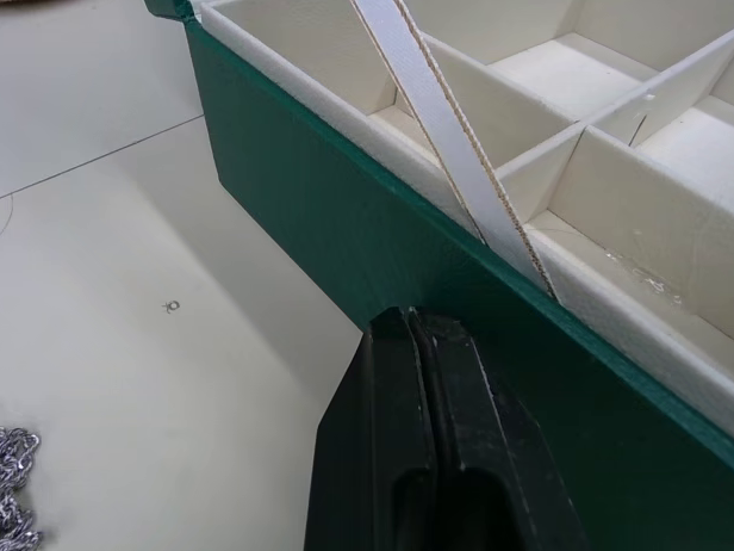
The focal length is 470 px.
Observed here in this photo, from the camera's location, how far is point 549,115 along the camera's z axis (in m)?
0.139

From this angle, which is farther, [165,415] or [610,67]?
[610,67]

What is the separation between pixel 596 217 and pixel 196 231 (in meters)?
0.135

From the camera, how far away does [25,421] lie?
0.118 meters

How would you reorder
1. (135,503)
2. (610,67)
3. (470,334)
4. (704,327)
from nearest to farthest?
(470,334)
(135,503)
(704,327)
(610,67)

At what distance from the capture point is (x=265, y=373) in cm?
12.8

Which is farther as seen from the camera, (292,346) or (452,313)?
(292,346)

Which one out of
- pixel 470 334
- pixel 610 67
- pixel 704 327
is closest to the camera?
pixel 470 334

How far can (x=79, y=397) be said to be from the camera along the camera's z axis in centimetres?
12.3

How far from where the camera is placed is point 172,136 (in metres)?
0.188

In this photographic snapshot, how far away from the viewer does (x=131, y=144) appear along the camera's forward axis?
0.188 metres

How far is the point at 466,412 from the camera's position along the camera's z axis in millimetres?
63

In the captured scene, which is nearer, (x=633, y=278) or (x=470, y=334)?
(x=470, y=334)

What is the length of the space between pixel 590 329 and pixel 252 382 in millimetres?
88

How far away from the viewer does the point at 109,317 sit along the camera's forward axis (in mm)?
139

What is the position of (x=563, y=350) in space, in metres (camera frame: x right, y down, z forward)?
(0.031, 0.012, 0.074)

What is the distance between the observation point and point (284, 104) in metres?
0.107

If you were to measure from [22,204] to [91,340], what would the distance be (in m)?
0.071

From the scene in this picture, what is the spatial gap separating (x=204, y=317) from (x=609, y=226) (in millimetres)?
133

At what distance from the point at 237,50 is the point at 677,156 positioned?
0.187m

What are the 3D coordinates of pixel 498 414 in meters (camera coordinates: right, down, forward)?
(0.018, 0.019, 0.064)

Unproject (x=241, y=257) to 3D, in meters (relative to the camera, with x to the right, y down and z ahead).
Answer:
(-0.041, -0.006, 0.153)

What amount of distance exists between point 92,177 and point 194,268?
0.208ft
